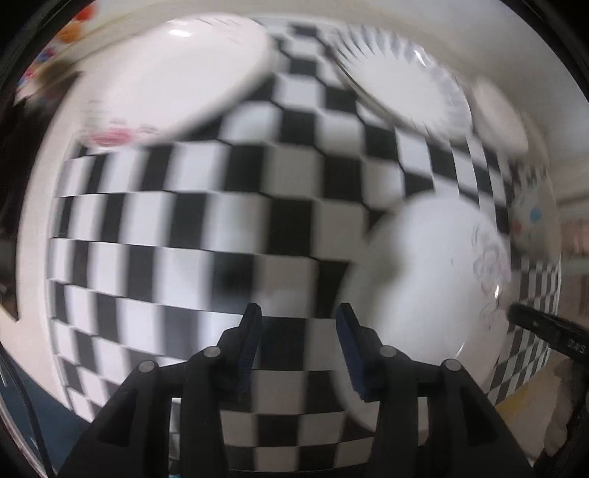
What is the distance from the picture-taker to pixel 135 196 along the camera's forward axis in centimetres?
15.8

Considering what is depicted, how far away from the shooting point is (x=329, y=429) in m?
0.16

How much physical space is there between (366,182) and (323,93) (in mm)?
106

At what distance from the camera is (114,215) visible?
0.505 feet

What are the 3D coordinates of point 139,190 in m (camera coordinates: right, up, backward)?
(-0.137, 0.050, -0.159)

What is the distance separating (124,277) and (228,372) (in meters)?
0.15

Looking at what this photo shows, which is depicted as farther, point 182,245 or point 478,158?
point 478,158

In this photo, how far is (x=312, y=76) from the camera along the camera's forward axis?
19.2 centimetres

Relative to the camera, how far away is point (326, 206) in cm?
17.9

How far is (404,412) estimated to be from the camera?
0.04 meters

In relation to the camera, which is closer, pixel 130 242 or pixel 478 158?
pixel 130 242

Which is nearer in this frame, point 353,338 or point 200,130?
point 353,338

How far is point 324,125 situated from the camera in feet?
0.61

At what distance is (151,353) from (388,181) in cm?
26.0

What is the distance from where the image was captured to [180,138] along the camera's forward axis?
0.17 metres

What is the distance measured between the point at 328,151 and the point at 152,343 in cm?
22.5

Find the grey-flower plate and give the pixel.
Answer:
(427, 294)

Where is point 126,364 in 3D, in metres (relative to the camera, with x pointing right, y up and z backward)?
(-0.153, -0.106, -0.141)
